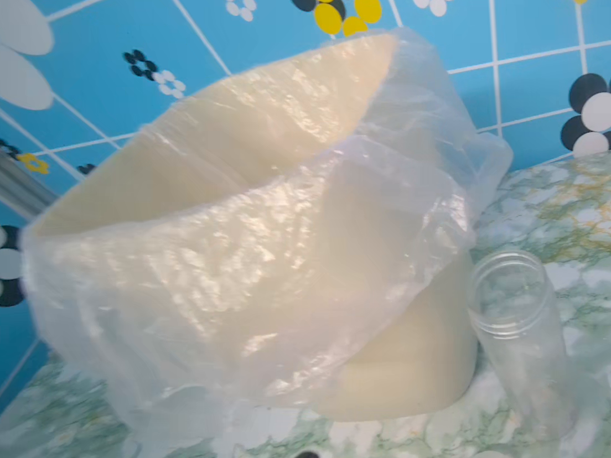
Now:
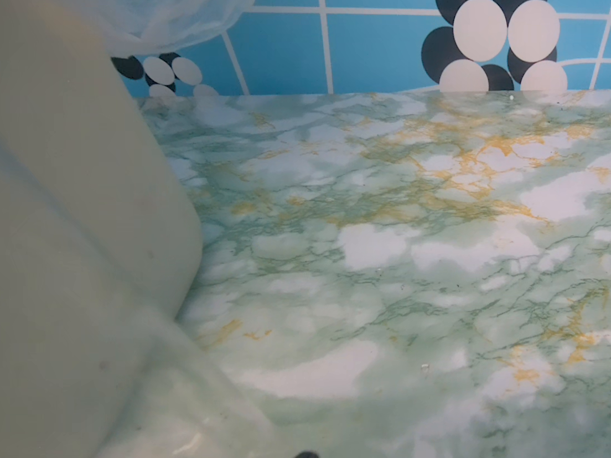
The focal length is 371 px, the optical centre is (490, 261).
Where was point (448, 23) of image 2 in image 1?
[578, 113]
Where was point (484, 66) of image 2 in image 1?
[604, 133]
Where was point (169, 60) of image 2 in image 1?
hidden
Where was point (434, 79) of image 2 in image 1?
[569, 149]
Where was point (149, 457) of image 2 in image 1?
[492, 380]
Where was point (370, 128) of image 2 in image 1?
[537, 195]
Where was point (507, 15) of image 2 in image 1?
out of view
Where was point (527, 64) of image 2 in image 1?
out of view
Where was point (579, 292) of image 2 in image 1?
out of view
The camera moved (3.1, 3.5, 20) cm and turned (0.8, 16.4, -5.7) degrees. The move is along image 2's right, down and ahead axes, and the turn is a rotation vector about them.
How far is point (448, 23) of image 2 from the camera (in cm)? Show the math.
Match in image 1: (578, 113)
Lens distortion: small, but non-square pixels can throw off triangulation
Estimated depth ≈ 38.5 cm
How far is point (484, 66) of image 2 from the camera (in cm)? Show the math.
Match in image 1: (604, 133)
Lens distortion: small, but non-square pixels can throw off triangulation
Estimated depth ≈ 41.7 cm
